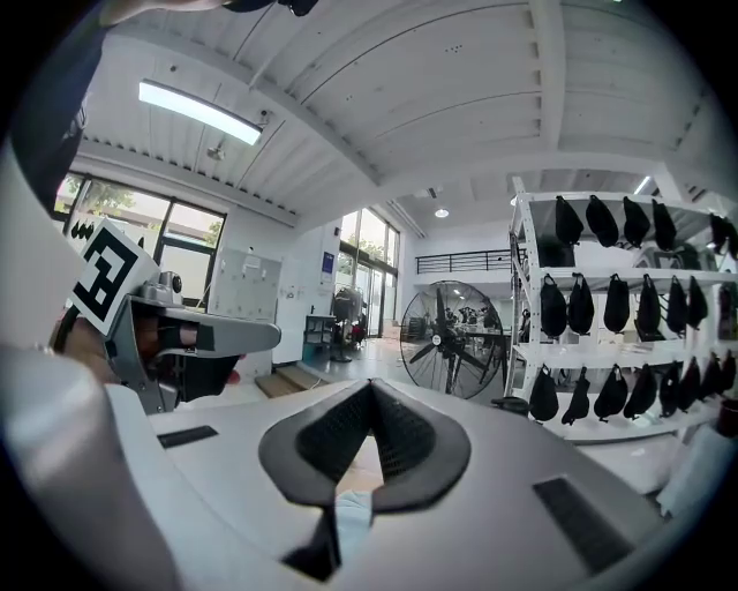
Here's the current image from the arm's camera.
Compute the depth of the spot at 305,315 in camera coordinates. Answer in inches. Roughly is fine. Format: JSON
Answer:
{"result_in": 114}
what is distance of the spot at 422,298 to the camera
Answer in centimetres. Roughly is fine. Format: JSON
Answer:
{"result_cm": 128}
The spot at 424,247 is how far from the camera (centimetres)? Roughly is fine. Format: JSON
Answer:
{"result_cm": 690}
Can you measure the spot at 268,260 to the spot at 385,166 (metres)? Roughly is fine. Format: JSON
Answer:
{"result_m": 2.10}
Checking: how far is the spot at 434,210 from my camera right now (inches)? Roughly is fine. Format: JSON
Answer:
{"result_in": 224}
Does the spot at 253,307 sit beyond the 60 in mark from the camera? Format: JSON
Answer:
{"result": true}
